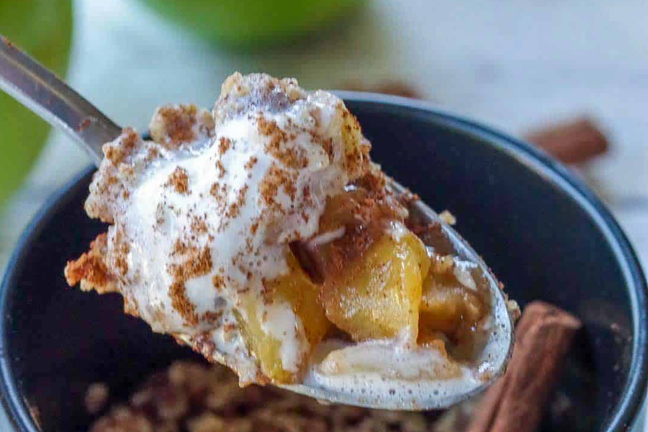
> In the real world, how wide is the whipped cream located at column 222, row 208 (cm)?
3.4
> need distance the cinnamon stick located at column 501, row 427 to the whipped cream located at column 222, row 208
(in cm)
6.2
> Say which is nearer to the lens: the whipped cream located at column 222, row 208 or the cinnamon stick located at column 501, row 427.
whipped cream
